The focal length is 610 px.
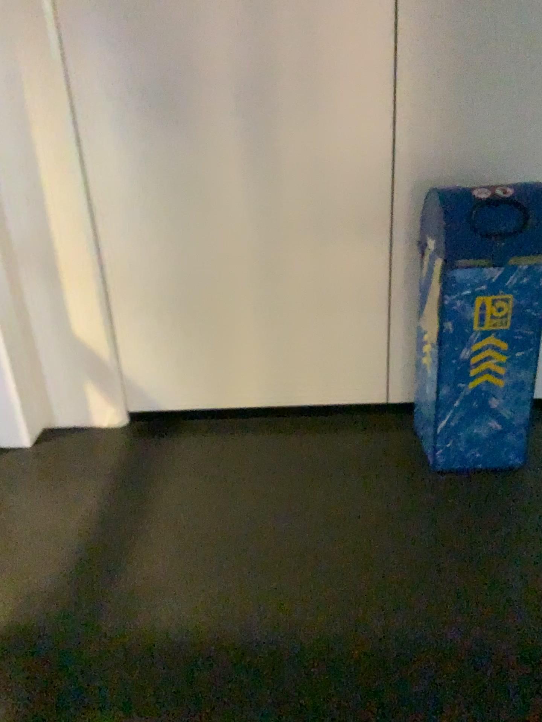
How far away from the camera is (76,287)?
2654 mm

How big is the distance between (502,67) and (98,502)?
2268mm

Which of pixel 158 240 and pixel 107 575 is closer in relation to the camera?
pixel 107 575

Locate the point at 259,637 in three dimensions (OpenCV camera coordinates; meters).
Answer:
(-0.03, 0.83, 1.77)

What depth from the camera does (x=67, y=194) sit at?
8.17 ft

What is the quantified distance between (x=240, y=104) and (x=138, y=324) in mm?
1037

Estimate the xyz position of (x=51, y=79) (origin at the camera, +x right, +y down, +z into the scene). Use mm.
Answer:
(-836, -1047, 2311)

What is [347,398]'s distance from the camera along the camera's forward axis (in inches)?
112

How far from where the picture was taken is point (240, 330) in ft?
8.93

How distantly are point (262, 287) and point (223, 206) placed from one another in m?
0.39

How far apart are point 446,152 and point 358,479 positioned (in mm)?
1345

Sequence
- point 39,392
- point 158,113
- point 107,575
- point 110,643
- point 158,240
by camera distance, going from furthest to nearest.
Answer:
point 39,392, point 158,240, point 158,113, point 107,575, point 110,643

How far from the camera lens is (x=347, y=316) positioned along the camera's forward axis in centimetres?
268

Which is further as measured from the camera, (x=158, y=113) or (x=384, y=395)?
(x=384, y=395)

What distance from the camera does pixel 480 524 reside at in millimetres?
2154

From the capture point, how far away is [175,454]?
2717 mm

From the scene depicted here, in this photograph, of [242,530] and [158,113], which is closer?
[242,530]

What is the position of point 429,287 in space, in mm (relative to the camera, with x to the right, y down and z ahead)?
(585, -240, 2223)

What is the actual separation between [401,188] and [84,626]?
6.38 feet

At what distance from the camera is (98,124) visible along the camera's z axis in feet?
7.84

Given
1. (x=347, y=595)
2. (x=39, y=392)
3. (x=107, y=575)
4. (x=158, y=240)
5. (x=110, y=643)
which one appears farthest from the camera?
(x=39, y=392)

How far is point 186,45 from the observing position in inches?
89.0

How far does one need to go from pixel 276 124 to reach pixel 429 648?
6.21 ft
